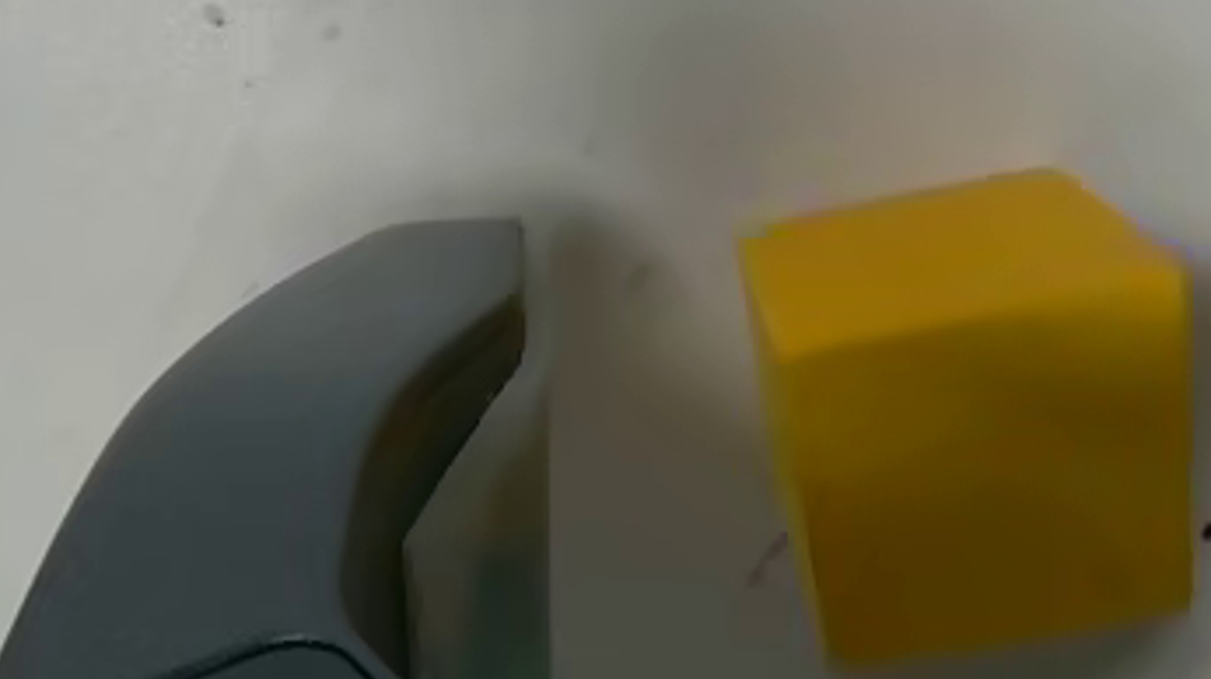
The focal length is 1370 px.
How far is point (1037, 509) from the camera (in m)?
0.13
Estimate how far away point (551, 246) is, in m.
0.17
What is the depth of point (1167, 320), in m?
0.13
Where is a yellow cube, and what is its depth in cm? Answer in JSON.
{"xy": [978, 418], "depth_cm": 13.1}
